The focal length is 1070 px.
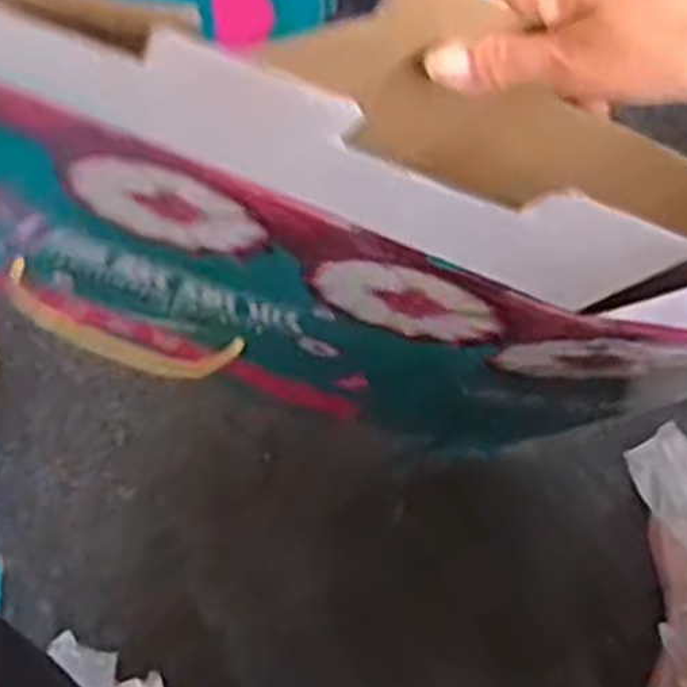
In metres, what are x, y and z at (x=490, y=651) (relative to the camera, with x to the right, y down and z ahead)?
(0.102, 0.211, 0.762)

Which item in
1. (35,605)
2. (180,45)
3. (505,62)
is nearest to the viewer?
(180,45)

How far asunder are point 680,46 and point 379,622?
0.533m

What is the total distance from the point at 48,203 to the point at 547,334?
0.246 m

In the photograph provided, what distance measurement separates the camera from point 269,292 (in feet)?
1.808

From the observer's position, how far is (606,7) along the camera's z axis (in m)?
0.336

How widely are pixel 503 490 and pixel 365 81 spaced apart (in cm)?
47.4

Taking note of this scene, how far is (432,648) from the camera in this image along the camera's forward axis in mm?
762

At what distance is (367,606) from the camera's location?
2.536 ft

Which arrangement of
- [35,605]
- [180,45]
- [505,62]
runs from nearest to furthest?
1. [180,45]
2. [505,62]
3. [35,605]

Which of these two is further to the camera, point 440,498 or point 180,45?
point 440,498

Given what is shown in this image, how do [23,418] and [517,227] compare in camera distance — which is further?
[23,418]

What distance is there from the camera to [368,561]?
782 mm

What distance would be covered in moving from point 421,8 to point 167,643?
53.9cm

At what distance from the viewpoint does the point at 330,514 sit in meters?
0.793

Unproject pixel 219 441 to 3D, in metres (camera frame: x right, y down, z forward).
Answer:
(-0.093, 0.073, 0.825)

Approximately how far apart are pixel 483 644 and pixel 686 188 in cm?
44.2

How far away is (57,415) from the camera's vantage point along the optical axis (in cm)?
84.5

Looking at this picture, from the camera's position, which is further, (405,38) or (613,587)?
(613,587)

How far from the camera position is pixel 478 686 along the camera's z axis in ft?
2.470

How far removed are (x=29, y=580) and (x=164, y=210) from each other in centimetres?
41.4

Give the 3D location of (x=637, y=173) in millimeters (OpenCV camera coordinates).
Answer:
(114, -66, 410)

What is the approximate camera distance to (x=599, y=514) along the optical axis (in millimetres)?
816
